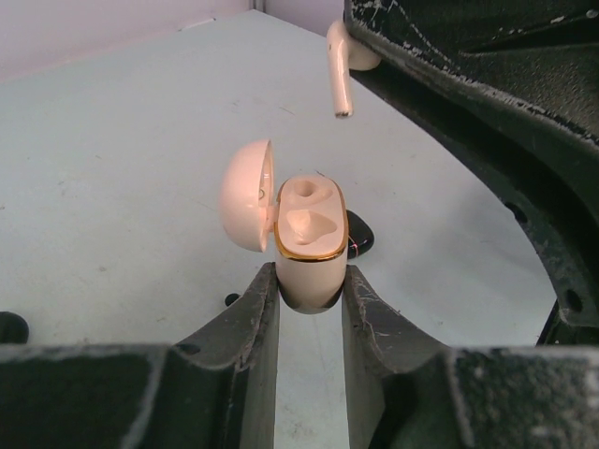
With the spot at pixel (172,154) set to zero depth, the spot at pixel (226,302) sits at -141 millimeters.
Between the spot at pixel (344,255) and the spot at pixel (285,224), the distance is 21 millimeters.
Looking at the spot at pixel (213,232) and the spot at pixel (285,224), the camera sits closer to the spot at pixel (285,224).
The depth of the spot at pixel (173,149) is 480 millimeters.
